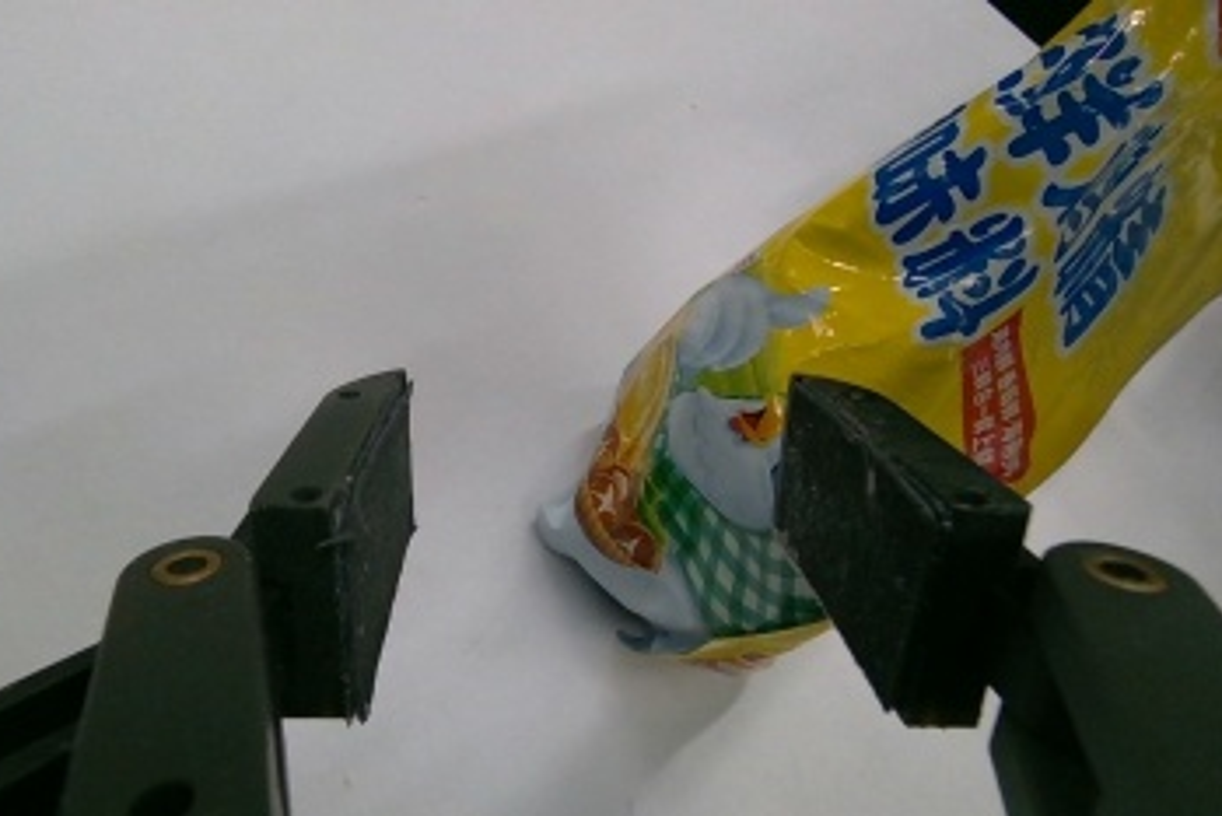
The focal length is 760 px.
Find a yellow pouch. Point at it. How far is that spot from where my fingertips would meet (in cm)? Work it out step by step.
Where the fingertips would meet: at (590, 434), depth ≈ 11.2 cm
Yellow pouch: at (901, 299), depth ≈ 14.5 cm
Forward = object depth - fingertip depth = 14.5 - 11.2 = 3.3 cm
Right of the fingertips ≈ 6.3 cm
Down from the fingertips ≈ -2.5 cm
Distance = √(forward² + right² + down²) = √(3.3² + 6.3² + (-2.5)²) = 7.5 cm
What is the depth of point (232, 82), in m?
0.258
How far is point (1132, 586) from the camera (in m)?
0.065
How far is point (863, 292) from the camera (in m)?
0.151
